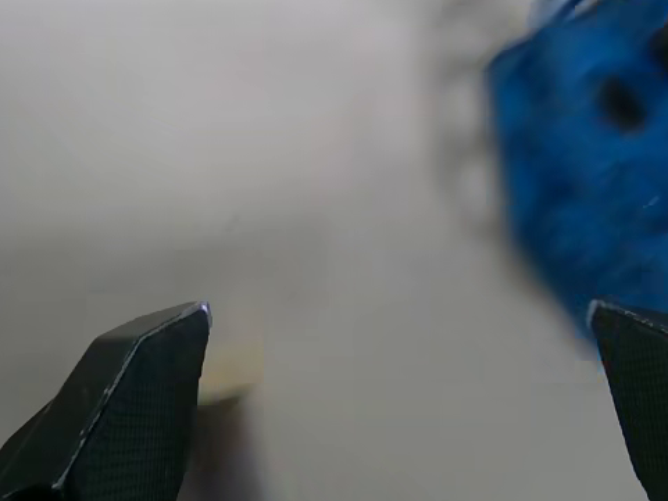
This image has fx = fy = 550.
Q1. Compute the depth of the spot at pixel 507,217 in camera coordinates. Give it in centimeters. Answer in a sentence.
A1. The spot at pixel 507,217 has a depth from the camera of 21.5 cm.

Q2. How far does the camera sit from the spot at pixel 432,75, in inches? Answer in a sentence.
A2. Relative to the camera, the spot at pixel 432,75 sits at a depth of 9.1 in.

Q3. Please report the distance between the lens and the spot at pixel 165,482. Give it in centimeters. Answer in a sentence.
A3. The spot at pixel 165,482 lies at roughly 7.9 cm from the camera.

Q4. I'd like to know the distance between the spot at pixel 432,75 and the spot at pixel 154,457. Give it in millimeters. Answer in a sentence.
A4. The segment joining the spot at pixel 432,75 and the spot at pixel 154,457 has a length of 196 mm.

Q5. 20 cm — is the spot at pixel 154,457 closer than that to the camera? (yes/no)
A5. Yes

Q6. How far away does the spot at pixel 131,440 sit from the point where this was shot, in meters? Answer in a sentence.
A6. From the viewpoint of this photo, the spot at pixel 131,440 is 0.069 m away.

